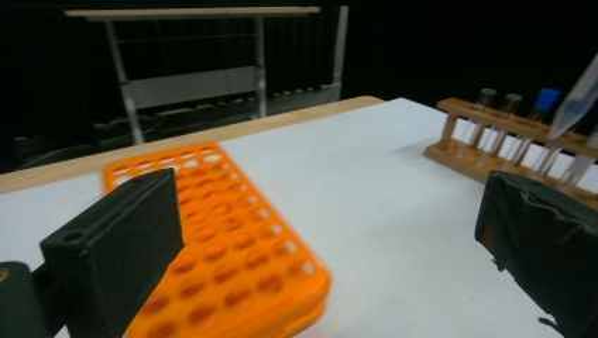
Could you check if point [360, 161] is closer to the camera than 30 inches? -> yes
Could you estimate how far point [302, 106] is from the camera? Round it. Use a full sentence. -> Along the camera's viewing axis, point [302, 106] is 94 inches out.
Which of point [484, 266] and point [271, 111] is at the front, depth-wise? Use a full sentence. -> Out of point [484, 266] and point [271, 111], closest to the camera is point [484, 266].
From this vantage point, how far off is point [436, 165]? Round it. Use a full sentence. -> The camera sees point [436, 165] at a depth of 17 inches.
